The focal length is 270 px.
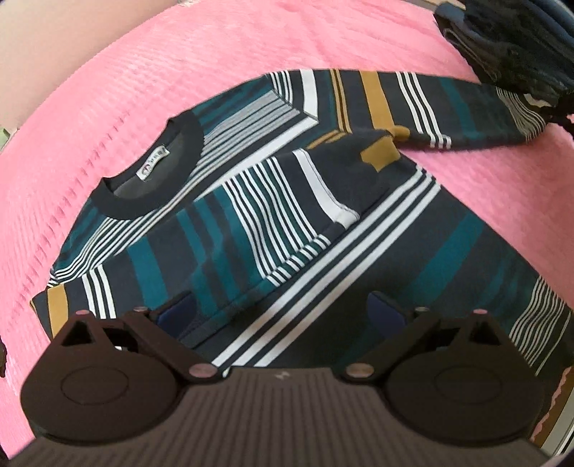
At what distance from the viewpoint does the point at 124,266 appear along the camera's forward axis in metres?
0.256

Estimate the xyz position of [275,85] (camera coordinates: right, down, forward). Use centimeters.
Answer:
(-1.5, -21.2, 33.8)

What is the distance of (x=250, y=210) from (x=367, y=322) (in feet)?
0.488

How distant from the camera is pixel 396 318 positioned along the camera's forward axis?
10.5cm

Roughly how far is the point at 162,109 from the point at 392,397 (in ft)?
1.497

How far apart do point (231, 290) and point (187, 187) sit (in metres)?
0.132

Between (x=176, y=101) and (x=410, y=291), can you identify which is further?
(x=176, y=101)

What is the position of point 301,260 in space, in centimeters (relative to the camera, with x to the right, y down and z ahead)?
(1.4, 2.2, 23.6)

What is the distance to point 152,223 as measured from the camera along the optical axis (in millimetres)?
272

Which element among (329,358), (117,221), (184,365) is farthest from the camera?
(117,221)

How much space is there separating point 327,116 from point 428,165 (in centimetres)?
13.3

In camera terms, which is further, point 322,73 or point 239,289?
point 322,73

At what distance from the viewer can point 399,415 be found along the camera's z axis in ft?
0.147

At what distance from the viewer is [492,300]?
199 mm

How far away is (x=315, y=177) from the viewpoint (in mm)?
265

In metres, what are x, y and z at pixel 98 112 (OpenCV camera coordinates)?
(-0.382, -0.250, 0.408)

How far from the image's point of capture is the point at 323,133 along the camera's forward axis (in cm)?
29.2

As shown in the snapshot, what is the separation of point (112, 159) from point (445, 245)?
1.482ft

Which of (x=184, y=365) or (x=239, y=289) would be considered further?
(x=239, y=289)

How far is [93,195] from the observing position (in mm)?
303

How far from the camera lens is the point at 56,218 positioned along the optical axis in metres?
0.316

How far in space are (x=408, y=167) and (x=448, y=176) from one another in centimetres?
5.2

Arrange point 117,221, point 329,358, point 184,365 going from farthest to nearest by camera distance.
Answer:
1. point 117,221
2. point 329,358
3. point 184,365
